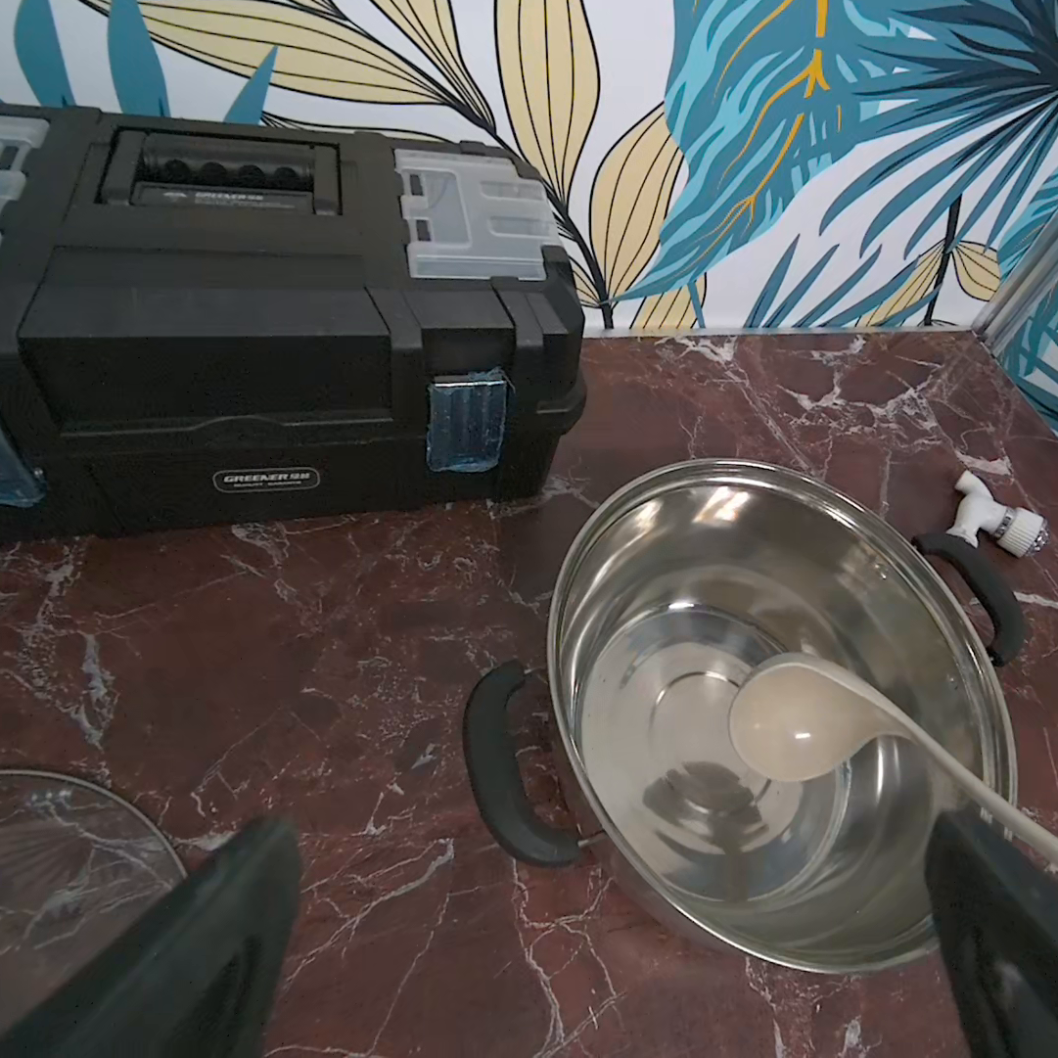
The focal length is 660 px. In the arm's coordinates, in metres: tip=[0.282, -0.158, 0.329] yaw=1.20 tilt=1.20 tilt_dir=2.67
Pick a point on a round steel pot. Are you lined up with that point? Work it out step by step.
Round steel pot: pixel (967, 634)
Going straight down, the gripper lands at: (444, 1012)
Gap right in the image ≈ 0.272 m
Gap up in the image ≈ 0.165 m
Image right, in the arm's axes = (cos(yaw), sin(yaw)) = (cos(1.20), sin(1.20)) = (0.362, 0.932)
Image up, in the arm's axes = (-sin(yaw), cos(yaw)) = (-0.932, 0.362)
Move = gap right × image right + gap up × image up = 0.272 × (0.362, 0.932) + 0.165 × (-0.932, 0.362) = (-0.055, 0.313) m
Target = tip + move = (0.282, -0.158) + (-0.055, 0.313) = (0.227, 0.155) m
Distance to move = √((-0.055)² + 0.313²) = 0.318 m
Lined up (within 0.02 m)? 0.318 ≥ 0.02, so no
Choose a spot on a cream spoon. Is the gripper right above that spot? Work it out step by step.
Cream spoon: pixel (786, 727)
Going straight down, the gripper lands at: (444, 1012)
Gap right in the image ≈ 0.165 m
Gap up in the image ≈ 0.118 m
Image right, in the arm's axes = (cos(yaw), sin(yaw)) = (cos(1.20), sin(1.20)) = (0.362, 0.932)
Image up, in the arm's axes = (-sin(yaw), cos(yaw)) = (-0.932, 0.362)
Move = gap right × image right + gap up × image up = 0.165 × (0.362, 0.932) + 0.118 × (-0.932, 0.362) = (-0.050, 0.196) m
Target = tip + move = (0.282, -0.158) + (-0.050, 0.196) = (0.232, 0.038) m
Distance to move = √((-0.050)² + 0.196²) = 0.202 m
Lined up (within 0.02 m)? 0.202 ≥ 0.02, so no
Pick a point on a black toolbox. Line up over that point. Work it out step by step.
Black toolbox: pixel (130, 331)
Going straight down, the gripper lands at: (444, 1012)
Gap right in the image ≈ -0.203 m
Gap up in the image ≈ 0.234 m
Image right, in the arm's axes = (cos(yaw), sin(yaw)) = (cos(1.20), sin(1.20)) = (0.362, 0.932)
Image up, in the arm's axes = (-sin(yaw), cos(yaw)) = (-0.932, 0.362)
Move = gap right × image right + gap up × image up = -0.203 × (0.362, 0.932) + 0.234 × (-0.932, 0.362) = (-0.292, -0.104) m
Target = tip + move = (0.282, -0.158) + (-0.292, -0.104) = (-0.010, -0.262) m
Distance to move = √((-0.292)² + (-0.104)²) = 0.310 m
Already lined up (within 0.02 m)? 0.310 ≥ 0.02, so no
